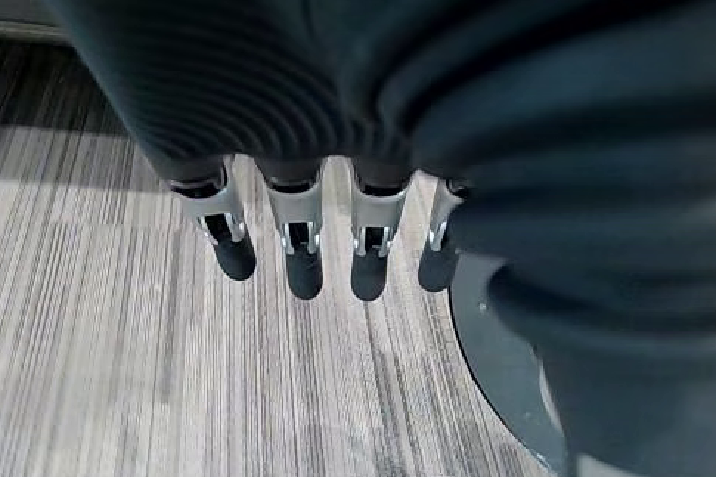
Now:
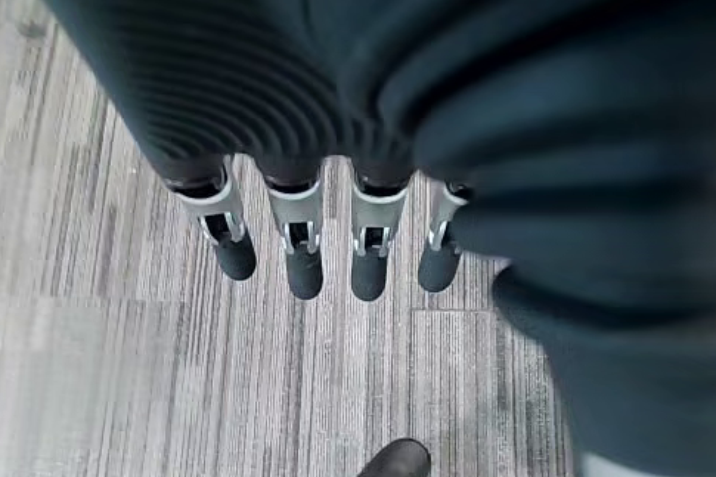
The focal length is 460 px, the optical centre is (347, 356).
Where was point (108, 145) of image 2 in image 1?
out of view
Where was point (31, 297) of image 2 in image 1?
out of view
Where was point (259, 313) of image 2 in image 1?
out of view
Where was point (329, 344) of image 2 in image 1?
out of view
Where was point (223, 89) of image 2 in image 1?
on the gripper
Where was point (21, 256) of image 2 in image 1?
out of view
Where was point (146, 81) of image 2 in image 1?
on the gripper
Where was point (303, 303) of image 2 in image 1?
out of view
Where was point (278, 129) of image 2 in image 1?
on the gripper
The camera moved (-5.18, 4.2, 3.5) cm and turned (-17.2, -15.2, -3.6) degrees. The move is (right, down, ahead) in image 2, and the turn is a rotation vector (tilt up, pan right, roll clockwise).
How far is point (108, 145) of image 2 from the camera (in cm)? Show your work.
Match in image 1: out of view, so can't triangulate
Depth by eye ≈ 65.7 cm
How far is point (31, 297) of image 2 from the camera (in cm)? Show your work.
Match in image 1: out of view, so can't triangulate
Depth by eye ≈ 62.1 cm
